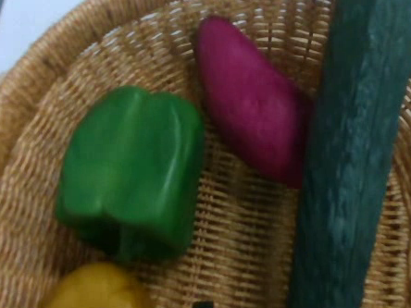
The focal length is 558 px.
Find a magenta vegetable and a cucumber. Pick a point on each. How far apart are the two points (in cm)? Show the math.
Magenta vegetable: at (251, 98), depth ≈ 28.9 cm
Cucumber: at (354, 181), depth ≈ 24.1 cm
Gap across the image ≈ 6.4 cm
Depth gap = 28.9 − 24.1 = 4.8 cm
Total distance = √(gap across the image² + depth gap²) = √(6.4² + 4.8²) = 8.0 cm
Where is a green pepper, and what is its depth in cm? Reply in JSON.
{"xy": [132, 173], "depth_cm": 26.4}
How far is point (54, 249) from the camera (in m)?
0.32
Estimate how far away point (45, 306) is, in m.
0.27
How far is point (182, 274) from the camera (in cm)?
31.3
